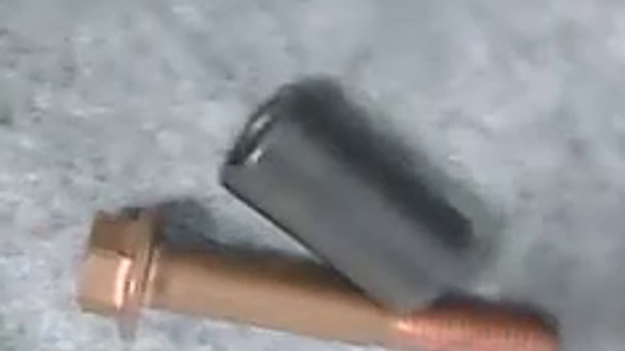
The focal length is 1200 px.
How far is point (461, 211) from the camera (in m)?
0.183
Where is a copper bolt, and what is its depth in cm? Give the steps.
Location: (136, 275)
Opposite edges: (83, 265), (537, 314)
Size in pixels = sqrt((537 - 83)^2 + (314 - 265)^2) = 457 px
Real size ≈ 7.1 cm
Depth = focal length * real size / size in pixels = 1200 * 7.1 / 457 = 18.6 cm
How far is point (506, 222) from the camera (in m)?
0.184
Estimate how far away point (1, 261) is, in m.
0.192
